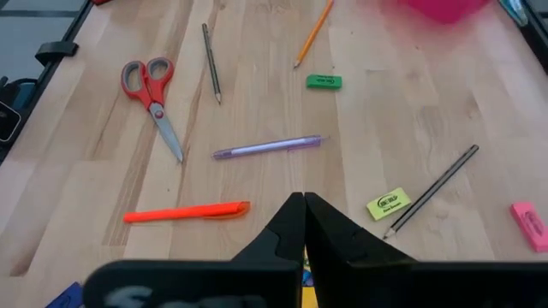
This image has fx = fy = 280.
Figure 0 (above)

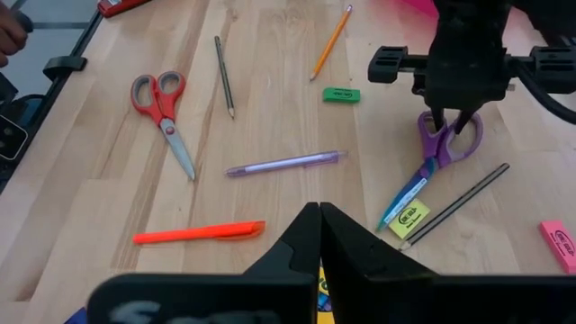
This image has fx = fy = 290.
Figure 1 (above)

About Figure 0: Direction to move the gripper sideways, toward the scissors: left.
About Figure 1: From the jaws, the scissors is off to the left as seen in the photo.
